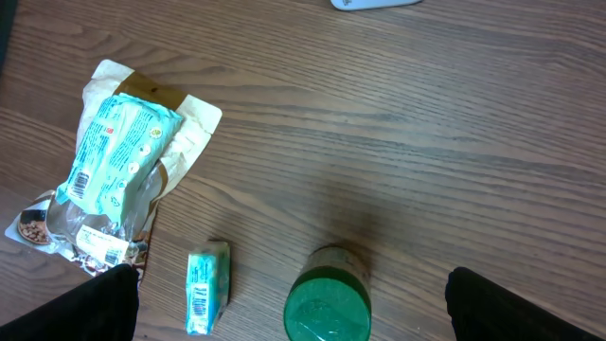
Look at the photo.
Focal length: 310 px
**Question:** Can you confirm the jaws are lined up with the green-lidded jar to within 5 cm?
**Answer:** no

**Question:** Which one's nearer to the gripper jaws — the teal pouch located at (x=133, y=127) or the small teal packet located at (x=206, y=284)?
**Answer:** the small teal packet

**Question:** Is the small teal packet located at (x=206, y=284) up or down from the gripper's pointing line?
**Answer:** down

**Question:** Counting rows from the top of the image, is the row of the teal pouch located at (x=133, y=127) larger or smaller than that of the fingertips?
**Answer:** smaller

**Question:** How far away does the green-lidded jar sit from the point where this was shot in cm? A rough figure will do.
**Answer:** ~22 cm

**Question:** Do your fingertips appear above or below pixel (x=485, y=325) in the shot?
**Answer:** above

